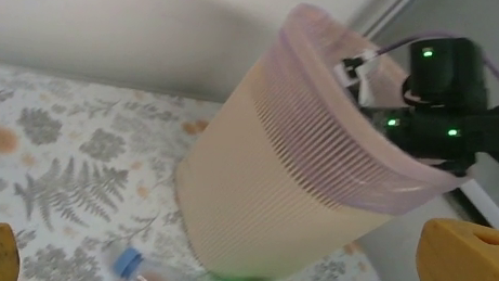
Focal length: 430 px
**Find the left/right offset of the blue cap relative to the tips of the gripper. Answer in centimeters. Tell me briefly.**
My estimate is 9.1 centimetres to the left.

**how much further does the gripper need to advance to be level with the blue cap
Answer in centimeters. Tell me briefly.**
26.9 centimetres forward.

**up/down in my cam frame to face the blue cap
Tell me briefly.**
Down.

